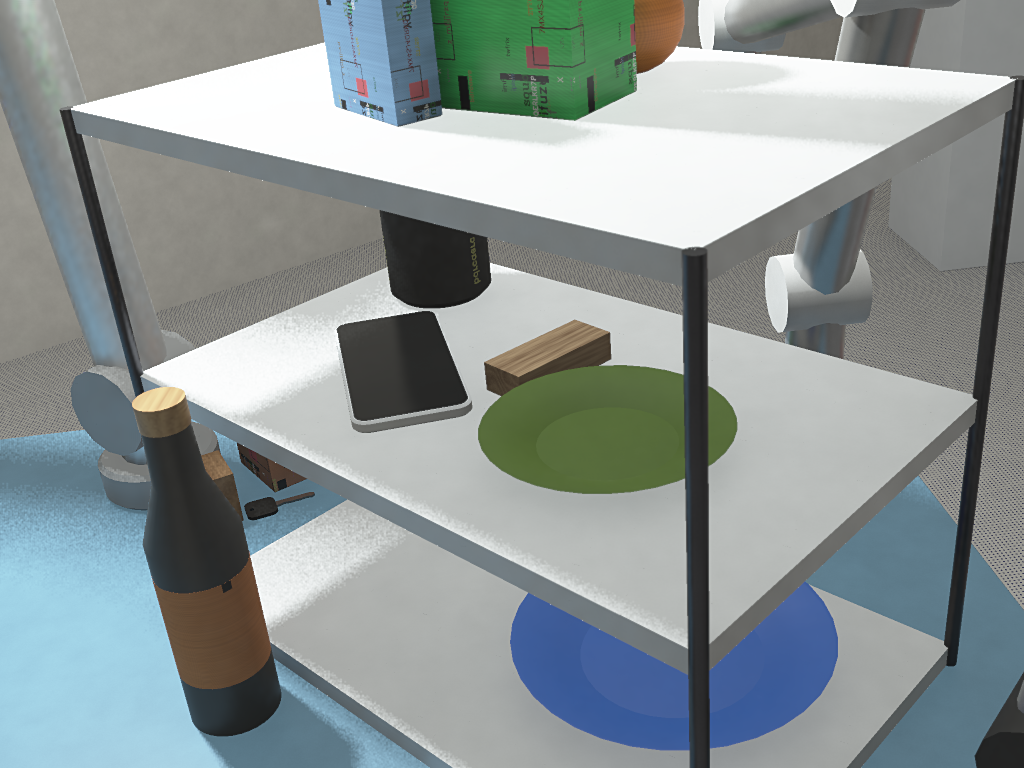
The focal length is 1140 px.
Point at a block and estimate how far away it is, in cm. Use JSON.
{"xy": [548, 356], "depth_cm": 70.2}
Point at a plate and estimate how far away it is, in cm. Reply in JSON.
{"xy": [599, 429], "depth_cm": 64.8}
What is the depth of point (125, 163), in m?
3.342
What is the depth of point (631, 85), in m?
0.603
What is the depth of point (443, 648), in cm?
77.3
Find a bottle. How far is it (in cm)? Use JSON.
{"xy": [203, 577], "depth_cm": 68.1}
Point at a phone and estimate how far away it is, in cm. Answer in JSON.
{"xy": [400, 372], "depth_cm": 72.4}
